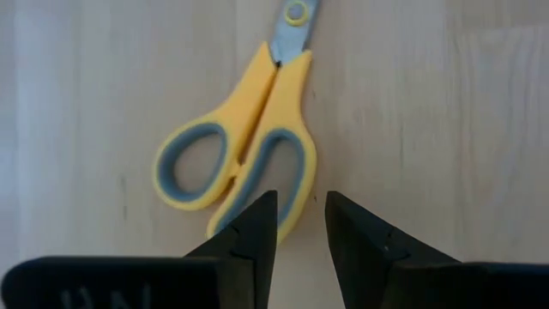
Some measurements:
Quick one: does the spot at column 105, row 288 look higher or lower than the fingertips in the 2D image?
Lower.

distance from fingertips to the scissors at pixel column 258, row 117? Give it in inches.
1.9 inches.

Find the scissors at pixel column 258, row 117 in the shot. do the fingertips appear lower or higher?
Lower.

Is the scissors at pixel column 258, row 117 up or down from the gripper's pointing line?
Up.

